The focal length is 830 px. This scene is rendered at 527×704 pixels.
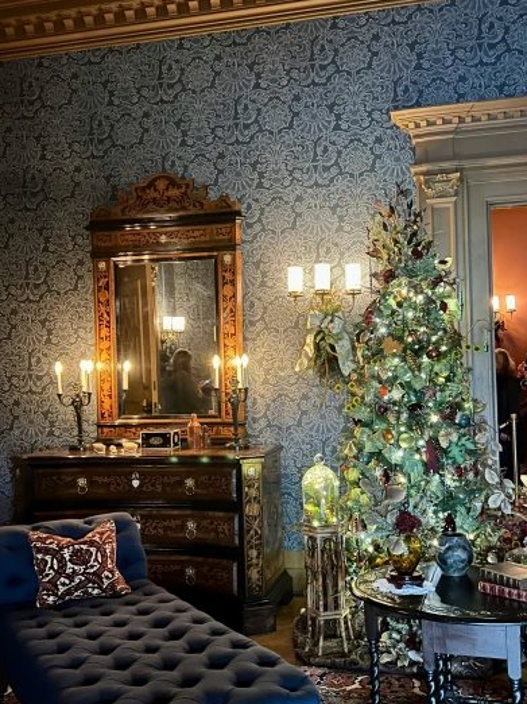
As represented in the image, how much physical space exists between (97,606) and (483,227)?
12.1 ft

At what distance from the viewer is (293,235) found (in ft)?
20.8

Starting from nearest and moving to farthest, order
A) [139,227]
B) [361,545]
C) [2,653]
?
[2,653], [361,545], [139,227]

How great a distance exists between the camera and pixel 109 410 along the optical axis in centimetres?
663

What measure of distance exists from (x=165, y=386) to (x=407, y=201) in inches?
91.4

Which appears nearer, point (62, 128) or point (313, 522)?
point (313, 522)

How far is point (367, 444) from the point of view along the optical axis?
15.6ft

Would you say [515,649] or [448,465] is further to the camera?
[448,465]

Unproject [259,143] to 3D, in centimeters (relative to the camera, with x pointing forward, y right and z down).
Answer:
(644, -3, -160)

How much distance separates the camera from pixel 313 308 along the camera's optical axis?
621 centimetres

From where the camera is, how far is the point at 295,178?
20.8 feet

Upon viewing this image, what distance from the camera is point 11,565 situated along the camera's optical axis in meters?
4.28

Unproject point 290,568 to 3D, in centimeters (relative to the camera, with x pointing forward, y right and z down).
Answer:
(633, 21, 165)

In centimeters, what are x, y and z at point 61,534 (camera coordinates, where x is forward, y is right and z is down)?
(447, -109, 98)

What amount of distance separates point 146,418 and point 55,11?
3.34 m

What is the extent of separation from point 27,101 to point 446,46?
3.40 meters

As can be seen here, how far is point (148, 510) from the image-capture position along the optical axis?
19.0 feet

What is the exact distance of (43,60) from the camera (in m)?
6.91

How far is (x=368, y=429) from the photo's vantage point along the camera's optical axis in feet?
15.7

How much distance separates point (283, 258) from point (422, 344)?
200 cm

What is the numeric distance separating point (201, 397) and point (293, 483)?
97cm

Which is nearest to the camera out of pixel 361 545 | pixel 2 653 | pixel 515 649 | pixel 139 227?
pixel 515 649
